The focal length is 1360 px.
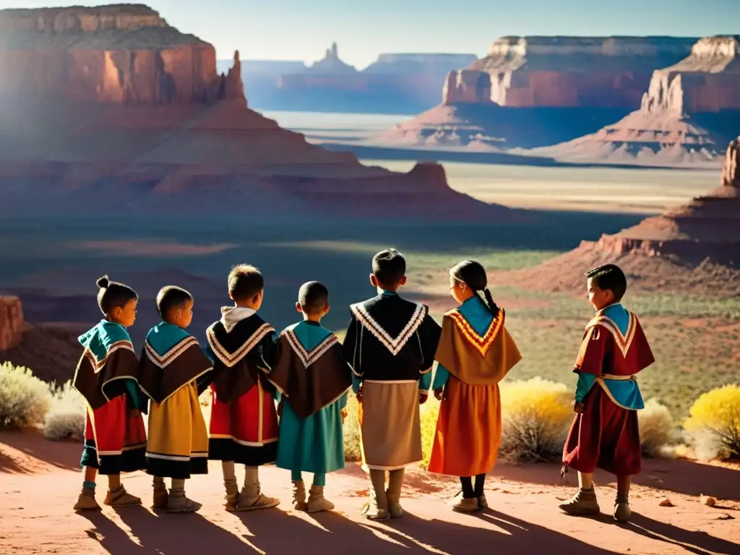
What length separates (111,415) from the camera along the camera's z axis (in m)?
9.34

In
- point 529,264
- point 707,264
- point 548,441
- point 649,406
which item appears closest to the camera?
point 548,441

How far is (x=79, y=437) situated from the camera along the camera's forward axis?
13547 millimetres

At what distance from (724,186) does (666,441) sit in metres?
38.8

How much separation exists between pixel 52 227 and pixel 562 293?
34.3 meters

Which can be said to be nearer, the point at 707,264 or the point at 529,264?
the point at 707,264

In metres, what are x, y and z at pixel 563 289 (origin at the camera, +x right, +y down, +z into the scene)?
(6.84, 0.42, 48.06)

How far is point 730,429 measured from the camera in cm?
1292

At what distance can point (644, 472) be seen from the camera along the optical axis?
1196 cm

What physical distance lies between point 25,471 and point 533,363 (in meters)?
22.5

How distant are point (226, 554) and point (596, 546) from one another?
2360 millimetres

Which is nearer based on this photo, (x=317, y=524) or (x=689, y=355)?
(x=317, y=524)

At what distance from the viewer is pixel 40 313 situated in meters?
45.1

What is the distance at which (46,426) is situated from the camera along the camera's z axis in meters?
13.6

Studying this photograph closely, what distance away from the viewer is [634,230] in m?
50.8

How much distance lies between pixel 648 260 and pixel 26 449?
123 feet

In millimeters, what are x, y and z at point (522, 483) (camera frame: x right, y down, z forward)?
(1295, 1748, 11516)

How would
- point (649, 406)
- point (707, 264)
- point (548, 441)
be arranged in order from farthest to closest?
point (707, 264) > point (649, 406) > point (548, 441)

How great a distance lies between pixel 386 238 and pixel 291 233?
5352mm

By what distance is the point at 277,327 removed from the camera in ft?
137

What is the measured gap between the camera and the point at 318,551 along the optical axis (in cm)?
845

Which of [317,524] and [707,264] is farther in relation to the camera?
[707,264]

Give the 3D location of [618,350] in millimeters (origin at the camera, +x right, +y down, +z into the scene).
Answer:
(1715, 507, 9391)
